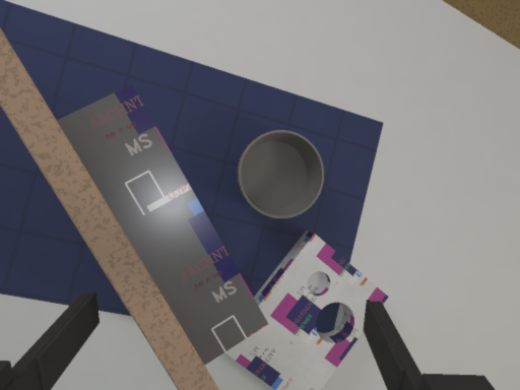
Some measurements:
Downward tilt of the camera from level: 78°
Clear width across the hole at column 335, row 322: 0.039 m
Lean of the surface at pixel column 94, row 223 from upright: 76°
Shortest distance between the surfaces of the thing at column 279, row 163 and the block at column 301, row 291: 0.025 m
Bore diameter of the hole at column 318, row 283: 0.023 m
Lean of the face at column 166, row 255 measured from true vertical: 90°
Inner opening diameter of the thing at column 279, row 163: 0.073 m
